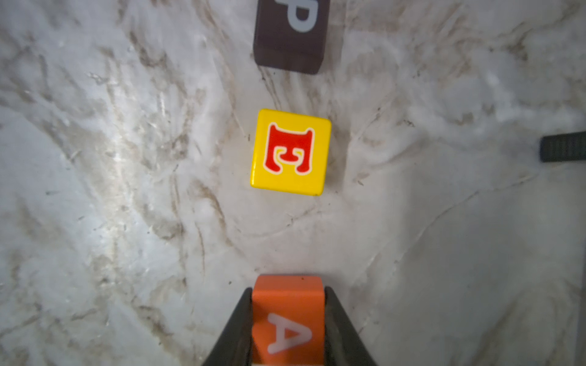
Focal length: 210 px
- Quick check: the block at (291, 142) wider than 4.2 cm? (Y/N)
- N
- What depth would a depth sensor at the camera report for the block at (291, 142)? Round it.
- 8 cm
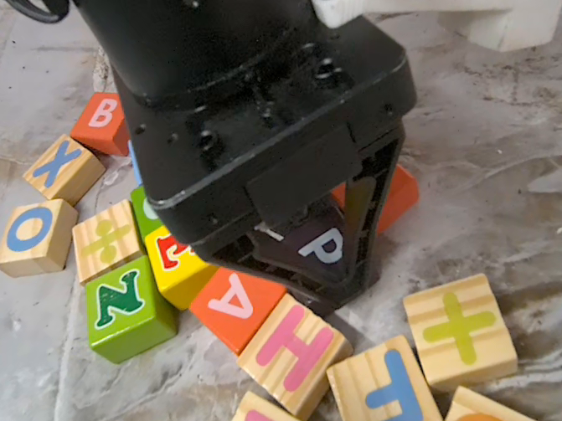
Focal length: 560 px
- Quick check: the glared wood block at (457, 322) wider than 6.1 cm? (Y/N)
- N
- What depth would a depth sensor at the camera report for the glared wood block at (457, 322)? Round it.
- 19 cm
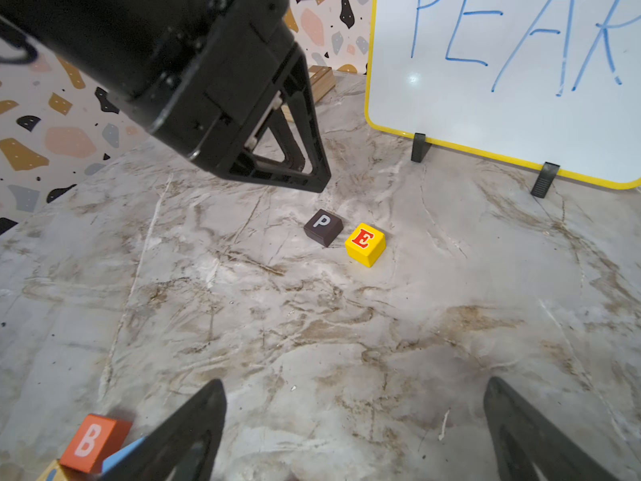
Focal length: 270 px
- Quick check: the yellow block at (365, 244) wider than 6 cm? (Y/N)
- N
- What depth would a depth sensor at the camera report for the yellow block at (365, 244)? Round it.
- 25 cm
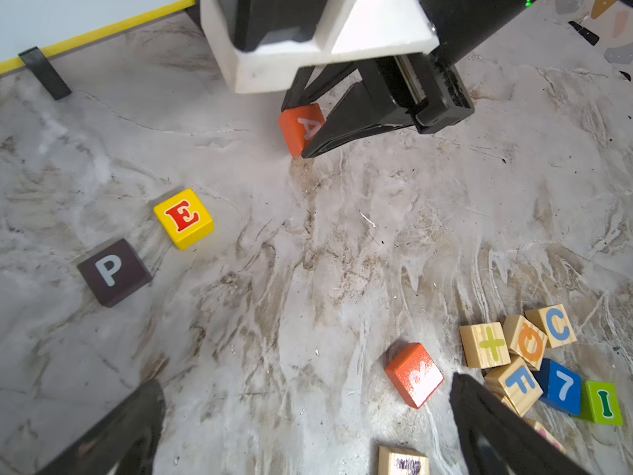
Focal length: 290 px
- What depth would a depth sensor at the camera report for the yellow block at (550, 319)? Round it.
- 25 cm
